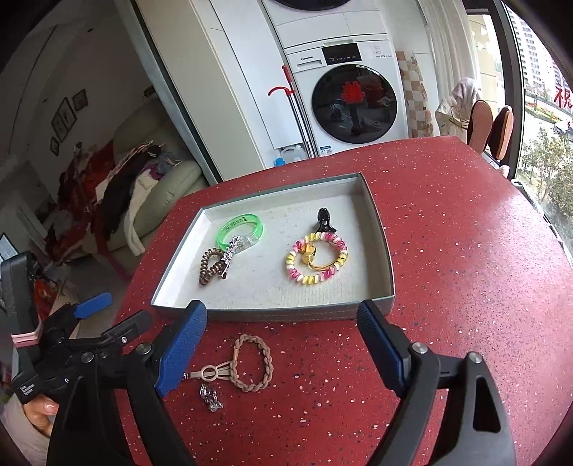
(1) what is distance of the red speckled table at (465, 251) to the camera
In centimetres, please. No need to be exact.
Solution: 19 centimetres
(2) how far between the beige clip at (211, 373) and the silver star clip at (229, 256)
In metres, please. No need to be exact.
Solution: 0.16 metres
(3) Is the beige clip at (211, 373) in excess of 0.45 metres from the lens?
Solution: no
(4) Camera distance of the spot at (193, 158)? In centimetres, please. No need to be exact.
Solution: 114 centimetres
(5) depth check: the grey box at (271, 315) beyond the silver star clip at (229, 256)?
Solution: no
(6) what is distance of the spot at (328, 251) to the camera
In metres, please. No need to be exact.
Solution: 0.26 metres
